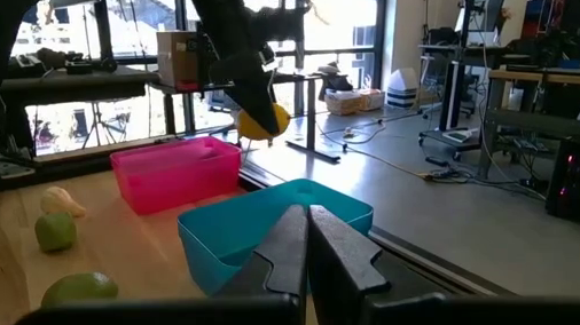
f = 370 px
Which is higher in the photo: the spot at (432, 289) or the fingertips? the fingertips
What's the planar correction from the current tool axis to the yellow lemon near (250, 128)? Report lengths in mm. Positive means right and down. [-42, 68]
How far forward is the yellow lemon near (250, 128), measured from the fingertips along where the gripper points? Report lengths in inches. 13.1
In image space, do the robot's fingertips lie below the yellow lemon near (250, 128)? yes
